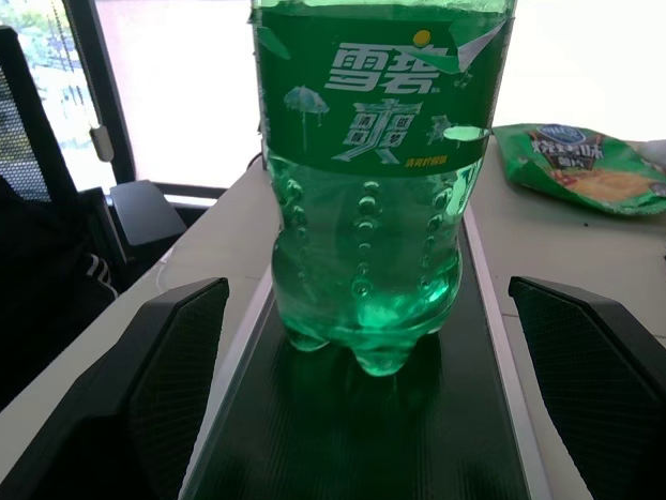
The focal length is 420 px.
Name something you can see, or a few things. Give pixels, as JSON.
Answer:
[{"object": "bottle", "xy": [367, 237]}]

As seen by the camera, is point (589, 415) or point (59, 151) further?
point (59, 151)

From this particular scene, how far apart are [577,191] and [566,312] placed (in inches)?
13.48

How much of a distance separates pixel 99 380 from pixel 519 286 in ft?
0.287

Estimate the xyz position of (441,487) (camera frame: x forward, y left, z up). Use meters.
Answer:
(0.107, -0.028, -0.061)

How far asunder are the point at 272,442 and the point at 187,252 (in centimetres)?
22.9

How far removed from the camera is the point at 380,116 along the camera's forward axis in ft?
0.303

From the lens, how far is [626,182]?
375 millimetres

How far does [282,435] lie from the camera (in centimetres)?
11.9

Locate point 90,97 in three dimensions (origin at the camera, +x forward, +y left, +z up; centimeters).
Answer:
(96.0, 55.7, 35.0)

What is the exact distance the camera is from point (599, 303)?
0.246 ft

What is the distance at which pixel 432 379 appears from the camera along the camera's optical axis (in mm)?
136

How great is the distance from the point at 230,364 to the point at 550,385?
95 mm

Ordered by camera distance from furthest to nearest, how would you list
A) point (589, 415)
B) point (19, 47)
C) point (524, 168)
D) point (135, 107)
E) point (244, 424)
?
point (135, 107), point (19, 47), point (524, 168), point (244, 424), point (589, 415)

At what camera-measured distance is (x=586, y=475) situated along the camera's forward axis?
73mm

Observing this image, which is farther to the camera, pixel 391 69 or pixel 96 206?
pixel 96 206

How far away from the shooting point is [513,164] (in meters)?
0.402

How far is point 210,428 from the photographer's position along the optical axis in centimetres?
11.9
